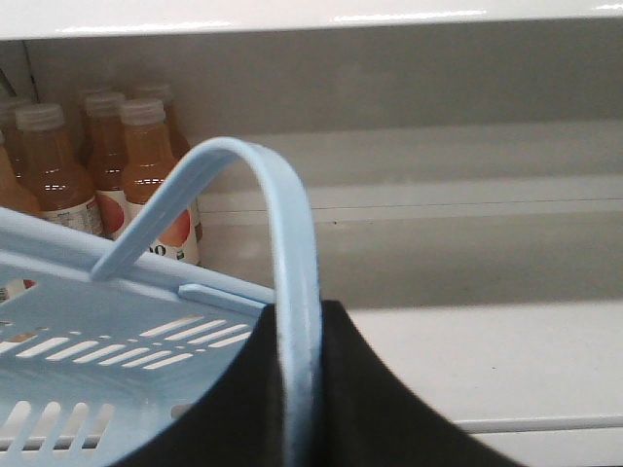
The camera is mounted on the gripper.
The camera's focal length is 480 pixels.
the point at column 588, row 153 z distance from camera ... 63.0 cm.
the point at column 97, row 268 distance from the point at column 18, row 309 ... 6.3 cm.
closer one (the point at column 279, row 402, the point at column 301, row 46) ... The point at column 279, row 402.
